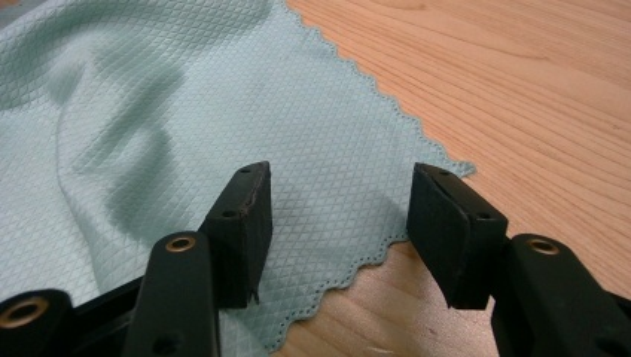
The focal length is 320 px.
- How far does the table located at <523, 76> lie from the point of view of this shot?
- approx. 146 mm
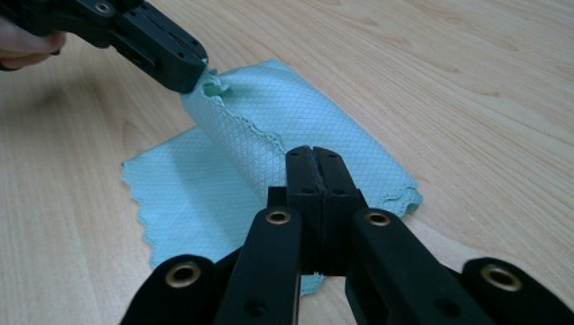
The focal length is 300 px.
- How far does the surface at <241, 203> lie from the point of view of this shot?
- approx. 164 mm
